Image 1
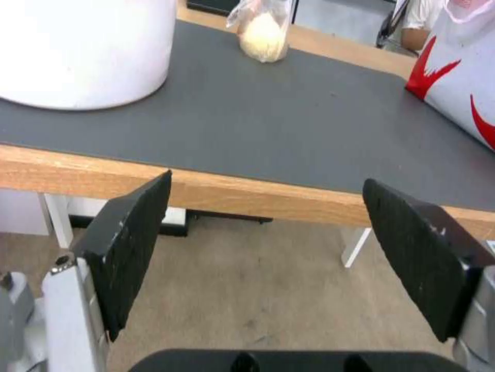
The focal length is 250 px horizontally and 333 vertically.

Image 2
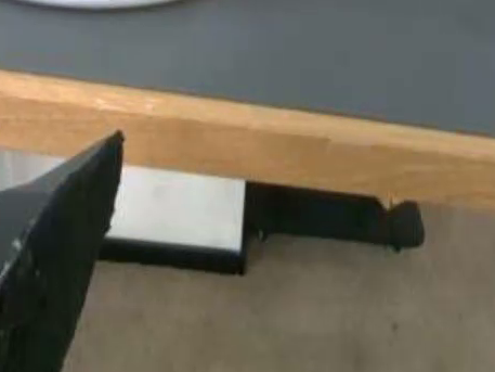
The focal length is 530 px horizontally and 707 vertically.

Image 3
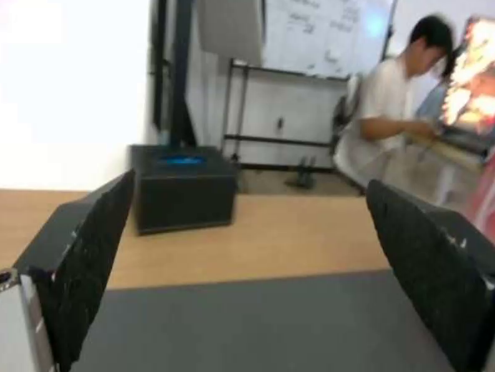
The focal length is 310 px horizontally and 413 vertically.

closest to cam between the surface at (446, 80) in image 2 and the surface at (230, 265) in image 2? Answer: the surface at (446, 80) in image 2
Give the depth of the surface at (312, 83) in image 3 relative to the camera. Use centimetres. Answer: approximately 341.7 cm
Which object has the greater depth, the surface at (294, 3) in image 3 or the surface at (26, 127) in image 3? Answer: the surface at (294, 3) in image 3
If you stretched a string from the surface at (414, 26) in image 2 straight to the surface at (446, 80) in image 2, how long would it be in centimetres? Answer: approximately 4.4 cm
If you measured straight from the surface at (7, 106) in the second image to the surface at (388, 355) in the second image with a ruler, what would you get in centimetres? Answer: approximately 102.8 cm
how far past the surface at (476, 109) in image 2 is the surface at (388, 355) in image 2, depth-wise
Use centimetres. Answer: approximately 87.9 cm
